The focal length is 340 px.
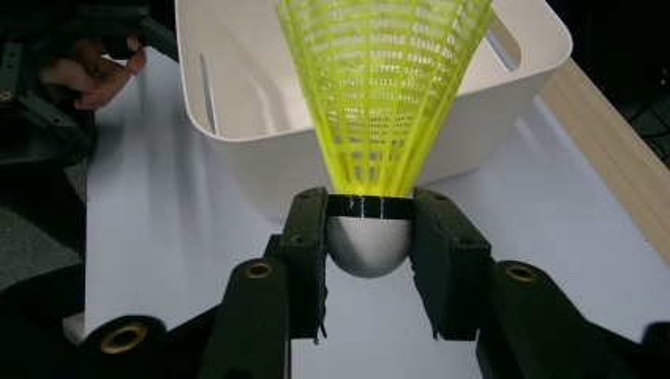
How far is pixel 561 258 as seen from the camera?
31.1 cm

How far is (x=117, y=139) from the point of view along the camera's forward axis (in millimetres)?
377

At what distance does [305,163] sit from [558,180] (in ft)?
0.894

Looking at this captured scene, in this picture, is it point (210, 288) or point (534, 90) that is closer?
point (534, 90)

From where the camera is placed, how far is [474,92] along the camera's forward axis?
0.701 feet

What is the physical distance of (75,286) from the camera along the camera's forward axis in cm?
48.4

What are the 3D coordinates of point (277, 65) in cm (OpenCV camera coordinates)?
(-6.3, -13.7, 37.9)

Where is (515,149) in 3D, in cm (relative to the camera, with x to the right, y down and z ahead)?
(19.4, -4.3, 36.5)

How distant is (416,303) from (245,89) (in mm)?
280

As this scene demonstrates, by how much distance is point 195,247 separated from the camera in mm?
322

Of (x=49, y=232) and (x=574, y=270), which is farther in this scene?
(x=49, y=232)

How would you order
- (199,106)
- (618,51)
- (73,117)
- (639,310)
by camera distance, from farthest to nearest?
(618,51)
(73,117)
(639,310)
(199,106)

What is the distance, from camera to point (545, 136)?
0.372 m

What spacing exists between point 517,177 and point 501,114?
0.124 meters

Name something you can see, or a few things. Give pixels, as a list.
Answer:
- yellow plastic-skirt shuttlecock (380, 119)

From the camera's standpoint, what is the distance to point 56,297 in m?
0.485

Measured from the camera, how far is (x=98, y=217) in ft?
1.105

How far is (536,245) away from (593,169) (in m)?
0.115
